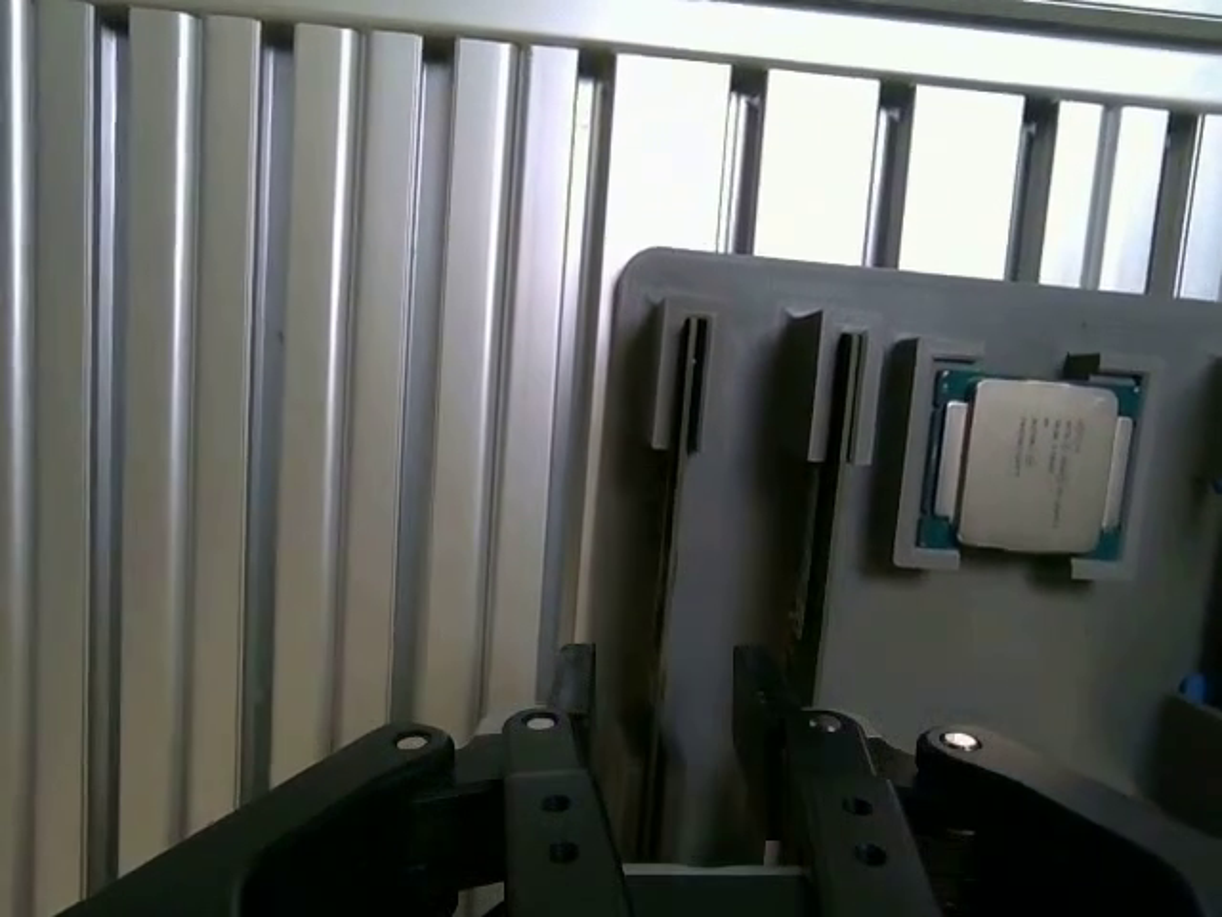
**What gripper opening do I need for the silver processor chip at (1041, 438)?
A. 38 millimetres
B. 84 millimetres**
A.

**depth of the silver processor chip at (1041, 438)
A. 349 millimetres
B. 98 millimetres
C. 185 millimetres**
C.

